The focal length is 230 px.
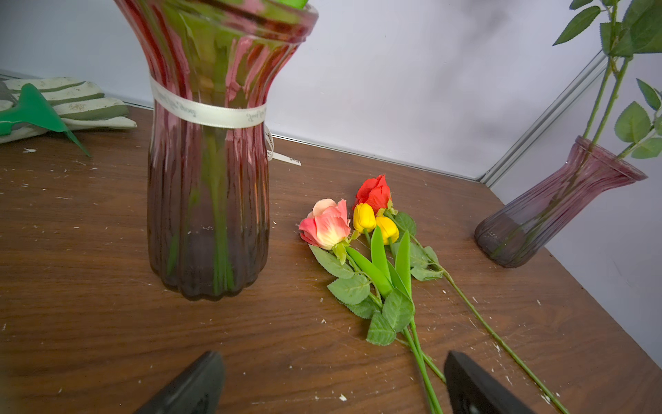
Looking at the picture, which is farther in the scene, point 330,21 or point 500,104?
point 500,104

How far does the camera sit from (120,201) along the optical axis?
10.05 inches

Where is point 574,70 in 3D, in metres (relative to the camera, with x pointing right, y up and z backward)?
(0.583, 0.347, -0.559)

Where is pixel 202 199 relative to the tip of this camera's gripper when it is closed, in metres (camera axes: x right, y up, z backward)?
(-0.085, 0.066, -0.058)

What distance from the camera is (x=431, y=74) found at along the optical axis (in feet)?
1.583

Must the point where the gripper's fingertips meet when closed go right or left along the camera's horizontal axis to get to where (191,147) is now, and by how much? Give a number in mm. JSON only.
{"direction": "left", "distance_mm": 80}

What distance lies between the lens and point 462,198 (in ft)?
1.972

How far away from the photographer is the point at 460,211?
0.548 metres

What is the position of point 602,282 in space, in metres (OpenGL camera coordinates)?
(0.645, -0.125, -0.549)

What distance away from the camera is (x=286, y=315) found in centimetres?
23.9

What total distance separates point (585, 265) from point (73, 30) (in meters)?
1.079

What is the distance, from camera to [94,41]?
1.104ft

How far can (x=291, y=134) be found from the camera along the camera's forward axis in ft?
1.646

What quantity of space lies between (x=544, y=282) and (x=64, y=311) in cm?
71.7

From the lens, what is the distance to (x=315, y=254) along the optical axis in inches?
11.13

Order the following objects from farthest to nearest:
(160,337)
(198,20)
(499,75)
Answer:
(499,75)
(160,337)
(198,20)

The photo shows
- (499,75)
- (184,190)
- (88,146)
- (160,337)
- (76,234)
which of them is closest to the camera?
(184,190)

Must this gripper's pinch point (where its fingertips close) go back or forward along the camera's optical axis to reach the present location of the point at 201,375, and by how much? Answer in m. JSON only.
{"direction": "back", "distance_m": 0.020}

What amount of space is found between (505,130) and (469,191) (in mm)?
187

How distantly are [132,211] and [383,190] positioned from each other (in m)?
0.323

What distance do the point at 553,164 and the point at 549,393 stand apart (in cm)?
60.5

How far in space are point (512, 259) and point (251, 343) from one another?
0.476 meters

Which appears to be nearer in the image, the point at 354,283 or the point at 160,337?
the point at 160,337

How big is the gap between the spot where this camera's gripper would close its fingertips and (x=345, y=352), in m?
0.159

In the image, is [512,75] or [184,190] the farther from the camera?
[512,75]

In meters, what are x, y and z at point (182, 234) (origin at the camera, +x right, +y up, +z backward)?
(-0.107, -0.007, -0.167)

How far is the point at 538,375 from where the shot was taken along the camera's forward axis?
0.312 metres
